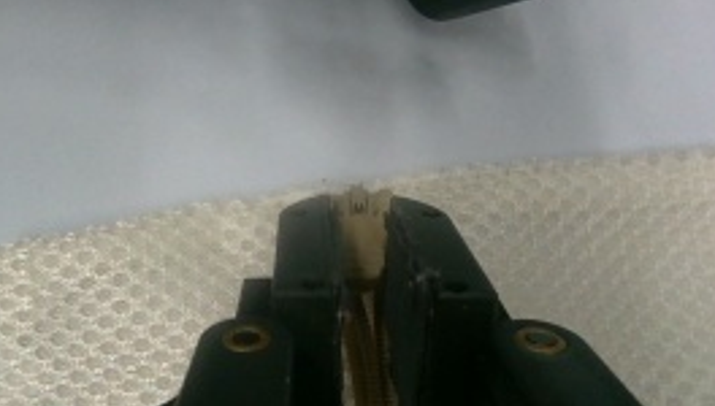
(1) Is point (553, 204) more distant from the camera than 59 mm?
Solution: Yes.
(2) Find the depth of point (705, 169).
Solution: 143 mm.
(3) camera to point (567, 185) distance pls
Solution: 140 mm.
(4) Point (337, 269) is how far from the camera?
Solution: 77 mm.
